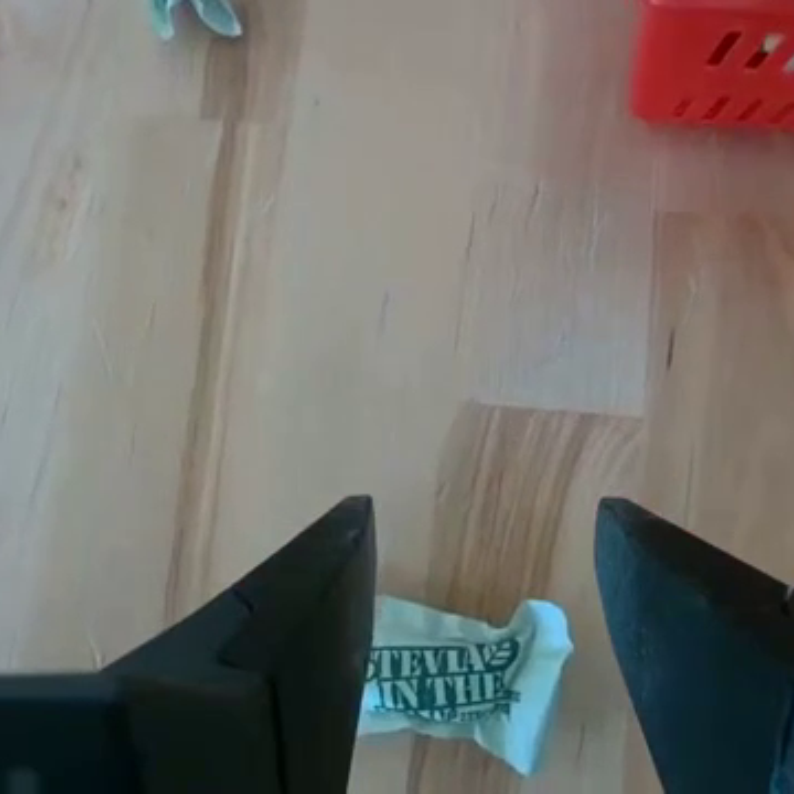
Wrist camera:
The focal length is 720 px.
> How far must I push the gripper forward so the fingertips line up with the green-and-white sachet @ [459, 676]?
1.4 centimetres
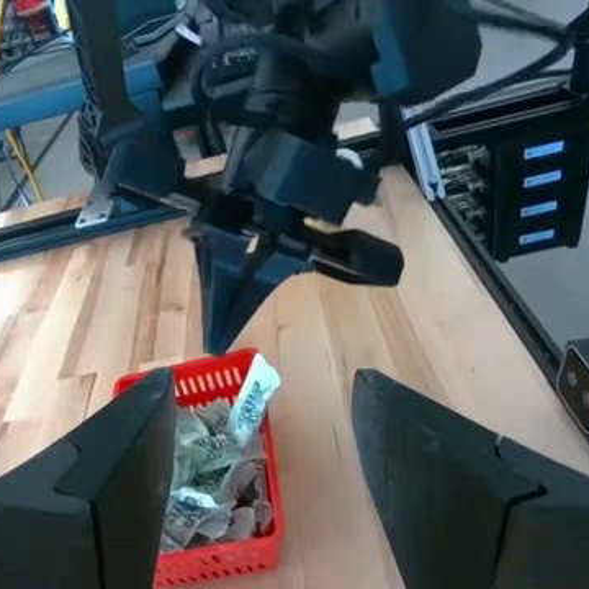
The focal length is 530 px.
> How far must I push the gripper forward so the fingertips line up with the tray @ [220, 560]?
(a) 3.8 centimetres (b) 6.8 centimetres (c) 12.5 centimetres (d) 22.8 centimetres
(c) 12.5 centimetres
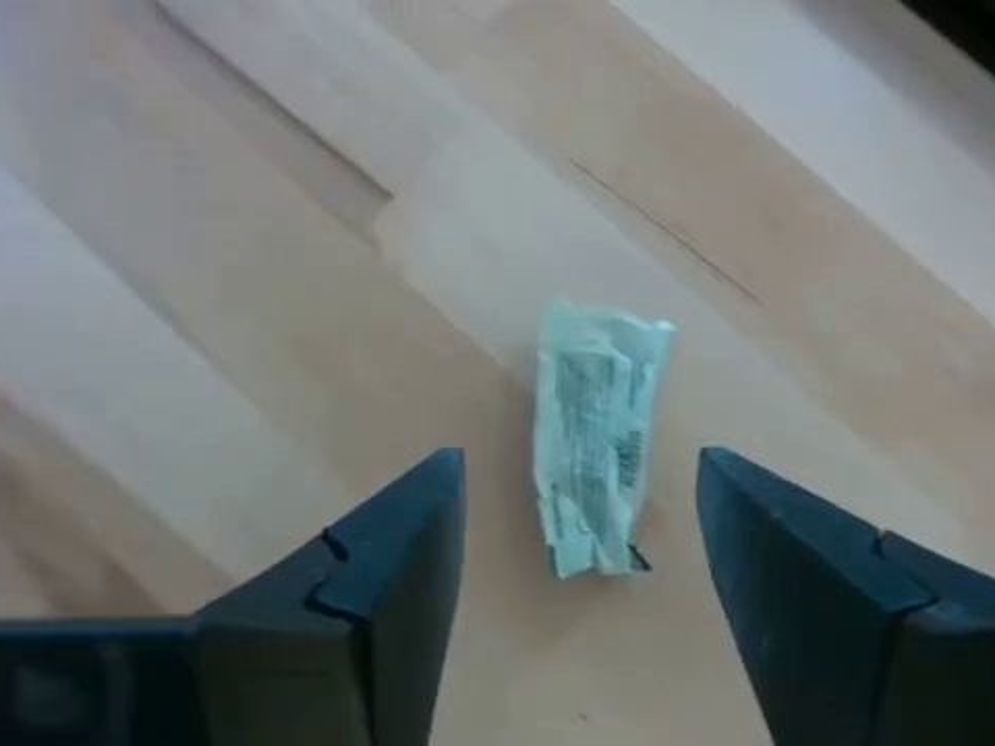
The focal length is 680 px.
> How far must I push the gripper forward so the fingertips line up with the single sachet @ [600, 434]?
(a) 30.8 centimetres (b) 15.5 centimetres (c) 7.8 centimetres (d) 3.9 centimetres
(d) 3.9 centimetres
